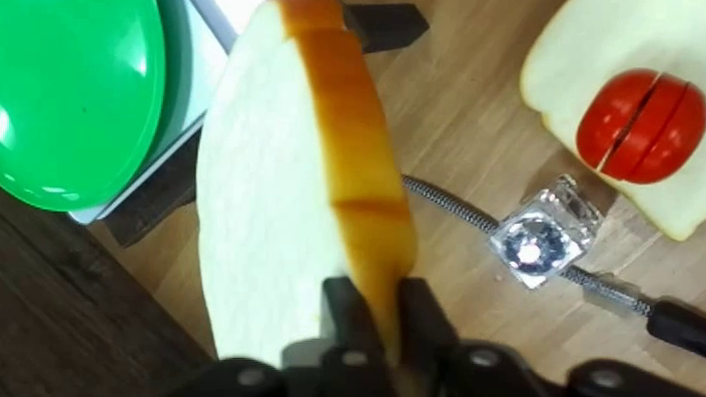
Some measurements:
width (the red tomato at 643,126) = 5.1 centimetres
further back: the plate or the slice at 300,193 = the plate
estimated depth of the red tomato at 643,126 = 35.8 centimetres
